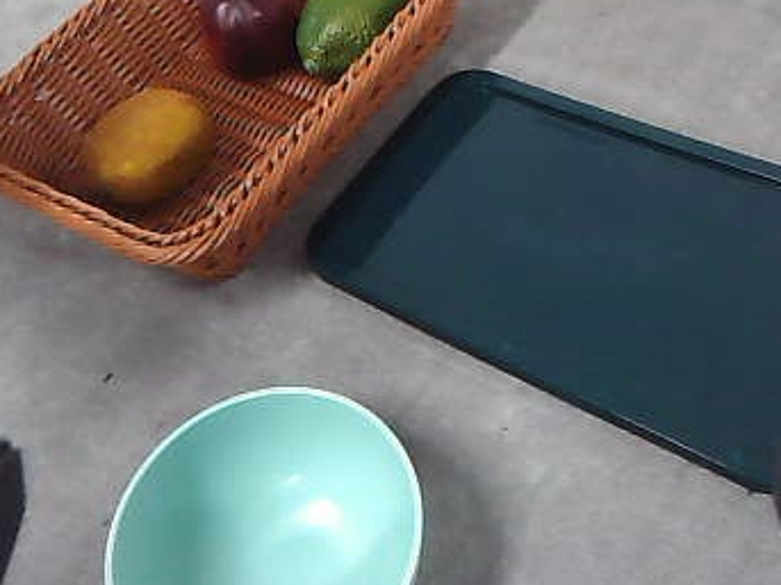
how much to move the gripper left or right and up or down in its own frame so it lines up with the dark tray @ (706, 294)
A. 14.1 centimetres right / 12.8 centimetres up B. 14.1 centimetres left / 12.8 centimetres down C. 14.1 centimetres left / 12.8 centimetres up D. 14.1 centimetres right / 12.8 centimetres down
D. 14.1 centimetres right / 12.8 centimetres down
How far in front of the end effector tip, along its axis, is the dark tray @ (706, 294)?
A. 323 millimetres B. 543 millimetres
A. 323 millimetres
